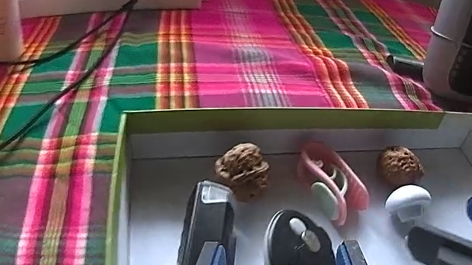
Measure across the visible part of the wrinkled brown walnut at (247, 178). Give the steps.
Physical span ≈ 2.6 cm
Edge pixels: (230, 149), (258, 196)
Span in pixels = √((258 - 230)² + (196 - 149)²) = 55 px
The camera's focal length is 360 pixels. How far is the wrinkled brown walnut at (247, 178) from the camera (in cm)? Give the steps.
Depth = focal length × physical span / span in pixels = 360 × 2.6 / 55 = 17.0 cm
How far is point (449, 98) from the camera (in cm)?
30.1
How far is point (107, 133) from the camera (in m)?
0.20
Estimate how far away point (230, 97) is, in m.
0.25
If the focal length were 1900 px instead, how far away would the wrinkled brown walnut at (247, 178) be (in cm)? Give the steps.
Depth = focal length × physical span / span in pixels = 1900 × 2.6 / 55 = 89.8 cm
